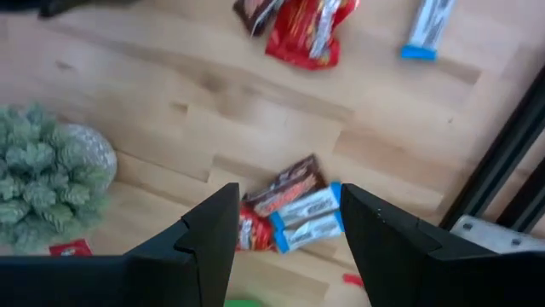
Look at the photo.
How far apart are the jaw tips and the dark brown candy bar near (250, 13), in cm?
Around 21.2 cm, I'd say.
Can you tell how far the brown wrapper near (300, 180) is from the camera, in cm?
It's 30.5 cm away.
Is the closest approach of the TCP's axis to the brown wrapper near (300, 180) within 5 cm?
nope
